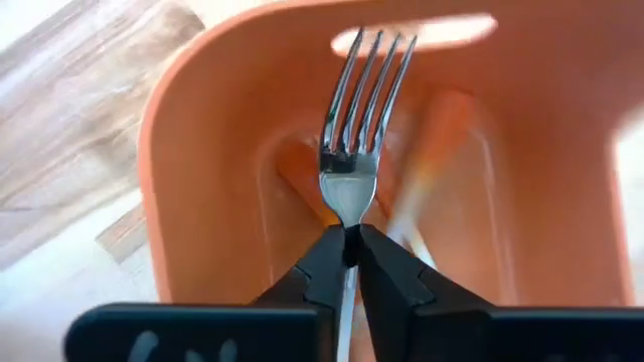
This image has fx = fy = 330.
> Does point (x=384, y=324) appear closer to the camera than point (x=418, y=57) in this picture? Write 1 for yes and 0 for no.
1
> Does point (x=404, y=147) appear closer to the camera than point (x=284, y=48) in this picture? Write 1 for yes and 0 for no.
0
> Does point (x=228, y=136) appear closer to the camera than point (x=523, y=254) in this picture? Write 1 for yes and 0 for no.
1
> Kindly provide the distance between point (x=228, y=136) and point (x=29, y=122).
approximately 4 inches
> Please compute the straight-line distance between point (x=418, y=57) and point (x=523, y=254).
approximately 4 inches
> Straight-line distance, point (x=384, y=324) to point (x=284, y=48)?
approximately 3 inches
